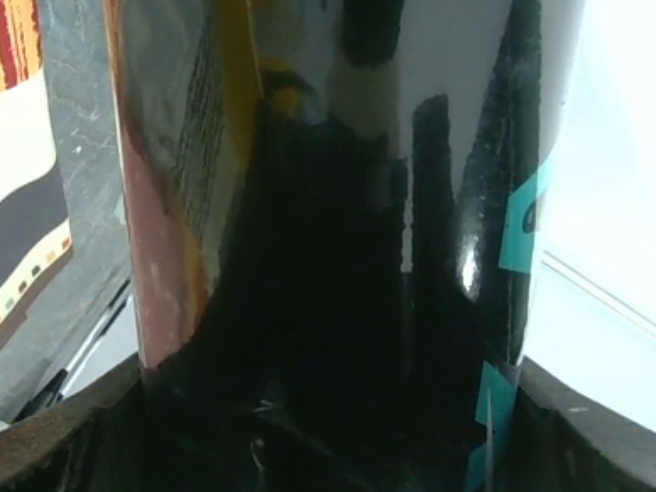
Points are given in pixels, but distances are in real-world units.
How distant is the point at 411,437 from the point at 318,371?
17 mm

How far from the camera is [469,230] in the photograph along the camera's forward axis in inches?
3.28

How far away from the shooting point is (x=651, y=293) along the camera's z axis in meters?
0.963

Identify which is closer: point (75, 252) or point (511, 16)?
point (511, 16)

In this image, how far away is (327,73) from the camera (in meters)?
0.073

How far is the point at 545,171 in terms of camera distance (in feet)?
0.296

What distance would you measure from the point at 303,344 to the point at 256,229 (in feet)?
0.053

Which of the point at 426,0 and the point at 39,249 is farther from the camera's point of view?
the point at 39,249

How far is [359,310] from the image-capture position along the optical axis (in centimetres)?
8.3

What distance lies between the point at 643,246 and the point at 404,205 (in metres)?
0.894

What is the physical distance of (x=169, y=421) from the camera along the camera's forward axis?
3.97 inches

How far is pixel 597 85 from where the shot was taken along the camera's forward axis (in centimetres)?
68.1

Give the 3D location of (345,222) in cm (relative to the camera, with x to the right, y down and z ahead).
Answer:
(0.2, -0.3, 7.9)

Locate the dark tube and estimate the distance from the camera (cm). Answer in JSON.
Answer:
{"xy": [327, 360], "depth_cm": 8.5}

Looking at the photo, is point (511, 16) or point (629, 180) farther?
point (629, 180)

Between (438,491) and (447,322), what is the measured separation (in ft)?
0.092

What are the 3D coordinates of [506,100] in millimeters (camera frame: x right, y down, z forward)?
(21, -17, 79)

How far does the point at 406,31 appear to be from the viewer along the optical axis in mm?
72
